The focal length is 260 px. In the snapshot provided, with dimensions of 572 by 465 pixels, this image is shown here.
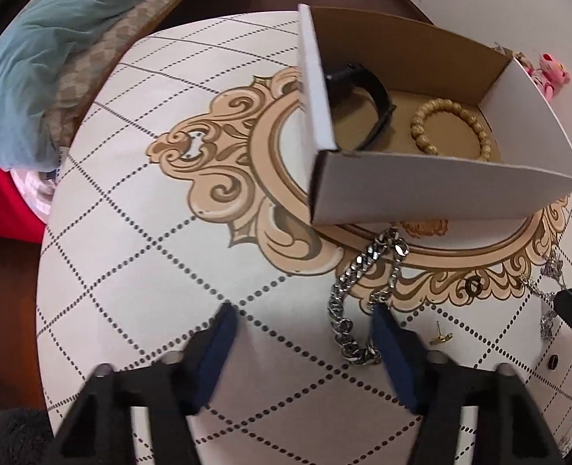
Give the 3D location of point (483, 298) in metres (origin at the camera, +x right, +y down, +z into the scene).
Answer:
(0.127, 0.042, 0.124)

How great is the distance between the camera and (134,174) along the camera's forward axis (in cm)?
15.7

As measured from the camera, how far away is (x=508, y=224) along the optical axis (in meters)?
0.14

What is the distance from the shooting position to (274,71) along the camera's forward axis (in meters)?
0.18

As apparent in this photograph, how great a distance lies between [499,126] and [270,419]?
0.28 meters

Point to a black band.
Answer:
(368, 98)

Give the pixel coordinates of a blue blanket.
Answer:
[51,39]

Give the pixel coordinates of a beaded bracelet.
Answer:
(451, 123)

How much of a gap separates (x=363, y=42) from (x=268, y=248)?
0.506 feet

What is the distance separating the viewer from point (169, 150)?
16.3 centimetres

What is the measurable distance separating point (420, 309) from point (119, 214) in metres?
0.20

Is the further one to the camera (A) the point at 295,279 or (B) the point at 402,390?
(A) the point at 295,279

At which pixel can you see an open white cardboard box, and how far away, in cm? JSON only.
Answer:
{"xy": [426, 189], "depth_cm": 10.1}

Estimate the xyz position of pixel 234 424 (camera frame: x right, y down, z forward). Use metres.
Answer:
(-0.030, 0.104, 0.109)

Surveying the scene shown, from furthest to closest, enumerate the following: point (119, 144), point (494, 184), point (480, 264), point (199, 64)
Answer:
1. point (199, 64)
2. point (119, 144)
3. point (480, 264)
4. point (494, 184)

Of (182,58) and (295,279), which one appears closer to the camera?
(295,279)

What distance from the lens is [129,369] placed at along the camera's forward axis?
117mm

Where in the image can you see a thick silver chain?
(360, 290)

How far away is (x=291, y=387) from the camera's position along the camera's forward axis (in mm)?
116

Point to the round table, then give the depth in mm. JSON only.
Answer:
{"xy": [134, 248], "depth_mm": 141}

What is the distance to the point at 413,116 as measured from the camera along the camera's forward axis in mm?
161

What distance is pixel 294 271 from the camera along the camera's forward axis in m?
0.14

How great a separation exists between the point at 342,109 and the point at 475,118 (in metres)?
0.12
